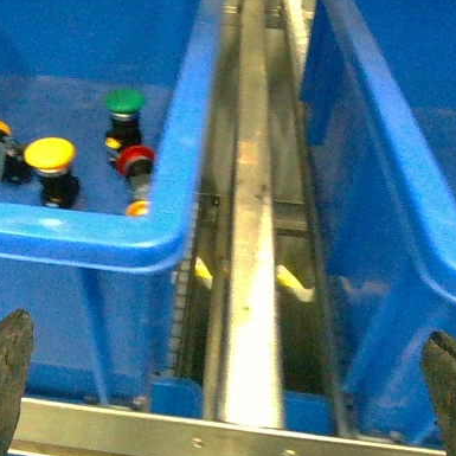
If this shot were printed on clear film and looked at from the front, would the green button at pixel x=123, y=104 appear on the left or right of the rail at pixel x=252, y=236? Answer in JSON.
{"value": "left"}
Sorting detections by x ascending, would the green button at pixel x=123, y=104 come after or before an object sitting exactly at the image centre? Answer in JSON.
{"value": "before"}
